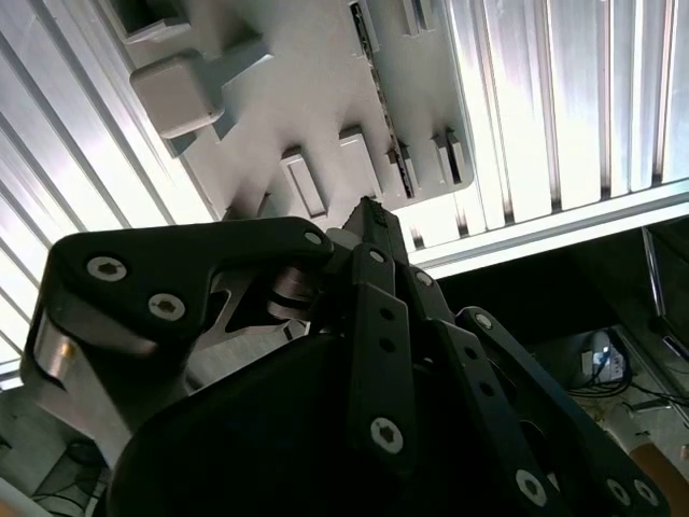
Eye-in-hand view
The real-world distance between point column 537, row 221 and point column 565, row 47 is approximately 5.4 inches.
For point column 357, row 22 versus point column 213, row 428, the deeper object is point column 357, row 22.
Point column 348, row 335 and point column 537, row 221 differ in depth, and the closer of them is point column 348, row 335.
